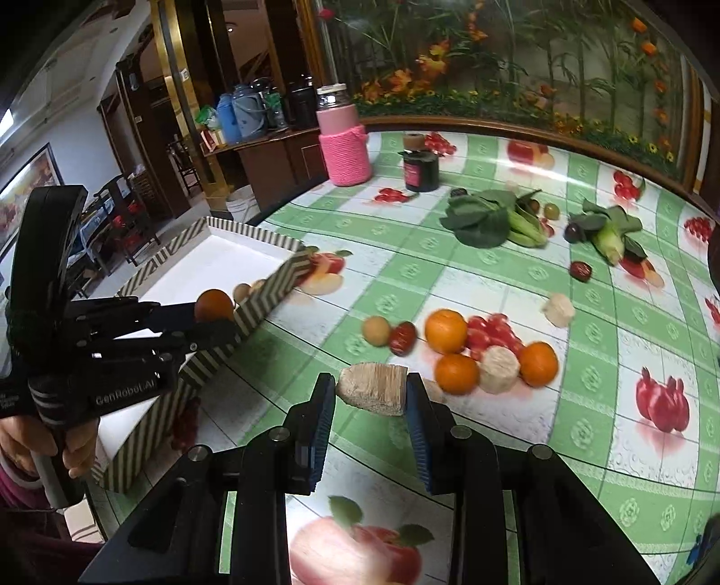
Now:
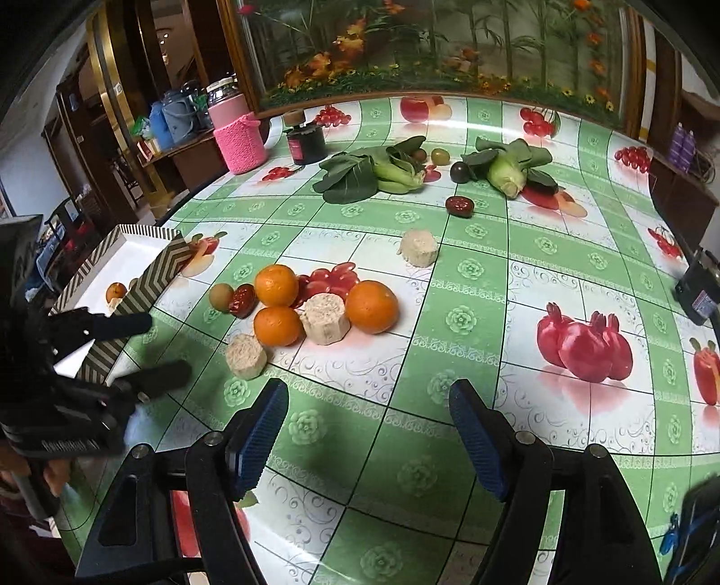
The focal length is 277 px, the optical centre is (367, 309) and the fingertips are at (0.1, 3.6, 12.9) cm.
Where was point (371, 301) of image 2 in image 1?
[547, 361]
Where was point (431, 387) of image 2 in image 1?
[573, 433]
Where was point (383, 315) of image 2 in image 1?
[551, 374]
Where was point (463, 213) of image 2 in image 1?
[583, 277]
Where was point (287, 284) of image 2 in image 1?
[463, 333]
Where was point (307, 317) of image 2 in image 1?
[489, 368]
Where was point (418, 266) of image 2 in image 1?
[558, 326]
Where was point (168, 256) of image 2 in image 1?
[290, 268]
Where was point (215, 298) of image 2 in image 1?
[372, 331]
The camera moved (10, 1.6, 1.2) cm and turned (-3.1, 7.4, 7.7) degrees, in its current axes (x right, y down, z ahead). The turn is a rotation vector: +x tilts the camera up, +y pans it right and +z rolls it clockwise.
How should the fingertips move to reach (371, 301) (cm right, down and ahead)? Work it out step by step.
Same point in image 1: (547, 361)
Lens distortion: too large to triangulate
Estimated depth ≈ 15.9 cm
Right of the camera = (x - centre x) · depth / focal length = (371 - 367) · 15.9 / 277 = 0.2 cm
Down from the camera = (y - centre y) · depth / focal length = (301 - 309) · 15.9 / 277 = -0.5 cm
From the fingertips = (right, down, depth) - fingertips = (0.2, -0.5, 15.9) - (0.1, 3.6, 12.9) = (0.1, -4.1, 3.0) cm
If I closed now, would that point be between the fingertips? no
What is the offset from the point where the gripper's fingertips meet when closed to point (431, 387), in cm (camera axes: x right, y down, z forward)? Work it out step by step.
Same point in image 1: (573, 433)
Lens distortion: too large to triangulate
Estimated depth ≈ 15.1 cm
Right of the camera ≈ 3.6 cm
Down from the camera ≈ 4.4 cm
From the fingertips = (right, down, depth) - fingertips = (3.6, 4.4, 15.1) - (0.1, 3.6, 12.9) = (3.5, 0.8, 2.2) cm
If I closed now, would that point be between the fingertips? no
